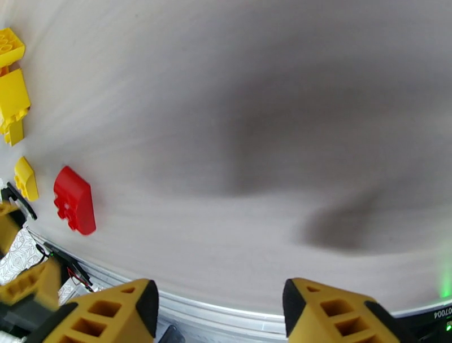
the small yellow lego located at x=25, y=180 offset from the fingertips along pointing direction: 12.2 cm
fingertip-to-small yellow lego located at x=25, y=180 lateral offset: 24.1 cm to the left
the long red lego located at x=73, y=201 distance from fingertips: 13.3 cm
